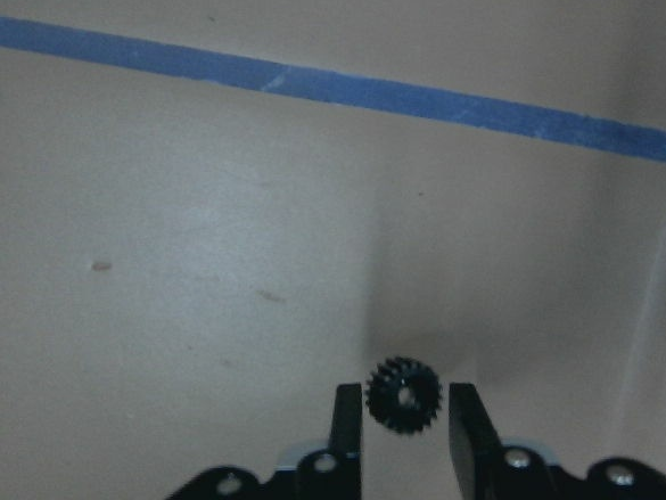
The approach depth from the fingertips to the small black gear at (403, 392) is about 13mm.
